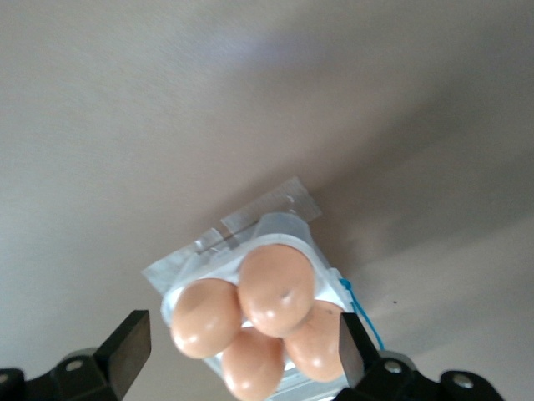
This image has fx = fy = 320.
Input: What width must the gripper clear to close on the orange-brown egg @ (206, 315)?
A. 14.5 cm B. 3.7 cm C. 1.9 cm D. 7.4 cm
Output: B
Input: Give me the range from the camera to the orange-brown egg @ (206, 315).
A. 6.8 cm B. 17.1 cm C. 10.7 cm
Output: B
